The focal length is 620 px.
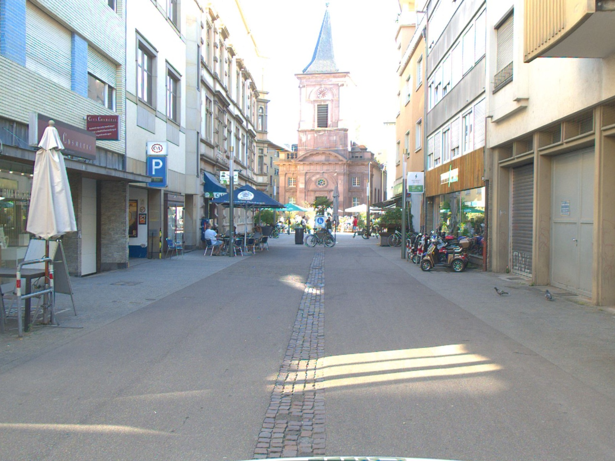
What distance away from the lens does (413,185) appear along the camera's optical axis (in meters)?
31.1

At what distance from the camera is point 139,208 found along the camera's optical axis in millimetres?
23859

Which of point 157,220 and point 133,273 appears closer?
point 133,273

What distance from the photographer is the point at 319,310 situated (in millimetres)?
11447

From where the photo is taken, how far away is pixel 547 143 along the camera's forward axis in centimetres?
1500

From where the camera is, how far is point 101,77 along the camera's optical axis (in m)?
17.5

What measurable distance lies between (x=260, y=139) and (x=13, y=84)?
4563 cm

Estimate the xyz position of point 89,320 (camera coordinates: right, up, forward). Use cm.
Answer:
(-334, -132, 960)

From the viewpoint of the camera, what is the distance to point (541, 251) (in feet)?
50.0

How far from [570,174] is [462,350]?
8.34m

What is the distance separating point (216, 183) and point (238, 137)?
12.8 metres

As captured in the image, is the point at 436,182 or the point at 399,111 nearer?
the point at 436,182

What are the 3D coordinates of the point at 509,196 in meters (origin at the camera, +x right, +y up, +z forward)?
(6.15, 1.00, 18.76)

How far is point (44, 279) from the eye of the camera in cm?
950

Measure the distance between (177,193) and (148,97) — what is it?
455 cm

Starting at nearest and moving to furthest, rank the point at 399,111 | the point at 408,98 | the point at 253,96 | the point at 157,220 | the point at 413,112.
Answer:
the point at 157,220 → the point at 413,112 → the point at 408,98 → the point at 399,111 → the point at 253,96

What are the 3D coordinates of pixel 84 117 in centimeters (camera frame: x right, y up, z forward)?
(-562, 272, 1578)

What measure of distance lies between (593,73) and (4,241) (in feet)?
40.5

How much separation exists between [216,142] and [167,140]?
1051 centimetres

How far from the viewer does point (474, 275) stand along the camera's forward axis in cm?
1793

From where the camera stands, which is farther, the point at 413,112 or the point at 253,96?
the point at 253,96

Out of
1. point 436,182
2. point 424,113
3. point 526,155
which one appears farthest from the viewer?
point 424,113

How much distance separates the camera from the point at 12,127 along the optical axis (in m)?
12.4
